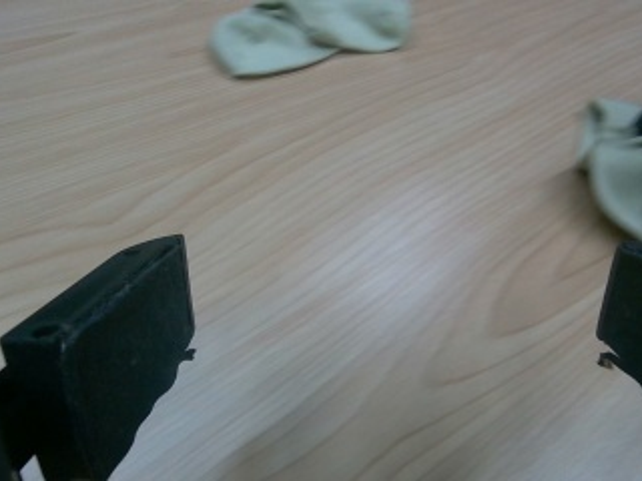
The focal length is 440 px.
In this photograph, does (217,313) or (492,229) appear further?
(492,229)

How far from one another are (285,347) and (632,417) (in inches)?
4.13

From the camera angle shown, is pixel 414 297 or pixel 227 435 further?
pixel 414 297

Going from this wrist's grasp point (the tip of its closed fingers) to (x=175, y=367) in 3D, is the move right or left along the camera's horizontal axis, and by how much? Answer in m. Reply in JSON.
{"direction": "left", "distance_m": 0.046}

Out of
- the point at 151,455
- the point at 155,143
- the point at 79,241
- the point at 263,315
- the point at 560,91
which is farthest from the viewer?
the point at 560,91

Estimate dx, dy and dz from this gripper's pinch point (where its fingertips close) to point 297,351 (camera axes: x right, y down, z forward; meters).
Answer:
(-0.026, 0.027, 0.023)

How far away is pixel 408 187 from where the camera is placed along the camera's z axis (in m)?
0.18

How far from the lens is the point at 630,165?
173mm

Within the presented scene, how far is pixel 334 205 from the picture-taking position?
0.580 ft

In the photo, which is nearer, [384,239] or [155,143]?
[384,239]

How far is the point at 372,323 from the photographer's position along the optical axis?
14.1 cm

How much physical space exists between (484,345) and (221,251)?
0.316 feet

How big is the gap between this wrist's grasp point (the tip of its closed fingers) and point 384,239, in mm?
54

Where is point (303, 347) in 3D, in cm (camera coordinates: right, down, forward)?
(-0.5, 3.3, 13.6)

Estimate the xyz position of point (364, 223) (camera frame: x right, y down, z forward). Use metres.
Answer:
(0.017, -0.007, 0.170)

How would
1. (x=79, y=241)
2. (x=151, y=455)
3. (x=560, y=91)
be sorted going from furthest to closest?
1. (x=560, y=91)
2. (x=79, y=241)
3. (x=151, y=455)

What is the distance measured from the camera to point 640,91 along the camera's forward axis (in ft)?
0.80

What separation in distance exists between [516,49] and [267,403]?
0.27 m

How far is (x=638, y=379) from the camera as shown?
3.05 inches

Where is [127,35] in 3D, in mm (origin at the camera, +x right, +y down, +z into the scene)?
(-116, -124, 271)

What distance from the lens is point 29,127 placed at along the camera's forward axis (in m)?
0.21

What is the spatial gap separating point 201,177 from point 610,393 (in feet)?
0.55

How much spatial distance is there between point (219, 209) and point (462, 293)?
0.10 m

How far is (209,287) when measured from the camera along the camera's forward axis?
5.94 inches

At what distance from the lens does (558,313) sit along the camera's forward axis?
143mm

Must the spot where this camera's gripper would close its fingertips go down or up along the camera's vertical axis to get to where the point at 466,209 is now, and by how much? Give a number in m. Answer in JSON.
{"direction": "up", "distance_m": 0.020}

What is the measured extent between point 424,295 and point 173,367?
91 millimetres
